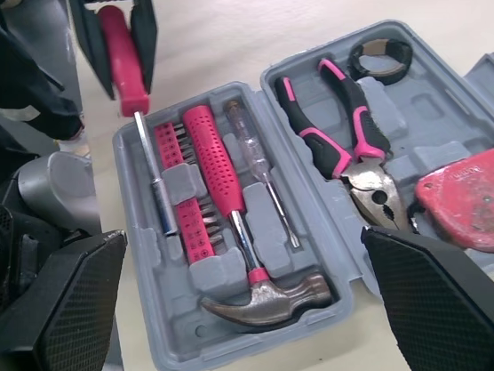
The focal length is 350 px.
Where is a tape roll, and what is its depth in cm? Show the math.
Pixel: (354, 60)
Opposite edges: (350, 55), (410, 65)
Apparent size = √((410 - 350)² + (65 - 55)²) = 61 px
Actual size ≈ 4.3 cm
Depth = focal length × actual size / apparent size = 350 × 4.3 / 61 = 24.7 cm
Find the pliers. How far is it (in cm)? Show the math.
Pixel: (358, 168)
Opposite edges: (317, 168), (382, 133)
Apparent size = √((382 - 317)² + (168 - 133)²) = 74 px
Actual size ≈ 4.9 cm
Depth = focal length × actual size / apparent size = 350 × 4.9 / 74 = 23.2 cm
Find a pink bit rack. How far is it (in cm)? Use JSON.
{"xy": [171, 141], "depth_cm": 27.8}
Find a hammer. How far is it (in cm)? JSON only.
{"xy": [222, 187], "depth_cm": 24.3}
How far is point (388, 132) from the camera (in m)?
0.238
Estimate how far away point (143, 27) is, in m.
0.224
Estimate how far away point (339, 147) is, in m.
0.233
